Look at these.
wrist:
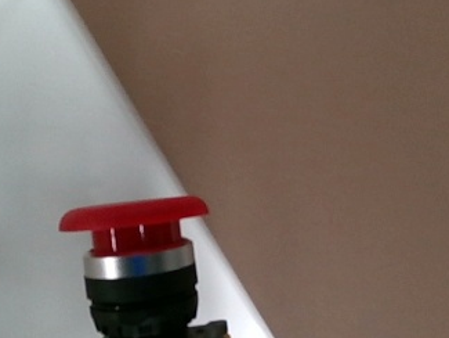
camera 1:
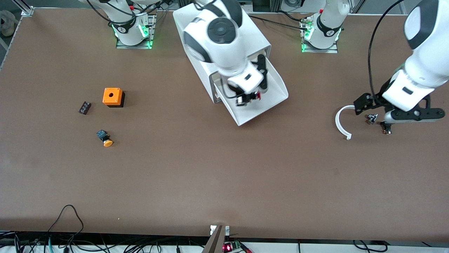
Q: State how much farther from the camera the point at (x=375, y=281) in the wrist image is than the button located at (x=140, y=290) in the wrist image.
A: 30.0 centimetres
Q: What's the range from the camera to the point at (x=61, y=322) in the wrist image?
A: 28.0 centimetres
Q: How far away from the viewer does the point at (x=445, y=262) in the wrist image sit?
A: 43.8 centimetres
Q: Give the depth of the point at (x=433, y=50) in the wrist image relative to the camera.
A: 46.3 centimetres
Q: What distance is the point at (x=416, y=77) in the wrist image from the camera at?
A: 45.9 centimetres
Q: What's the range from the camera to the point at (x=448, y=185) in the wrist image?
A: 44.7 centimetres
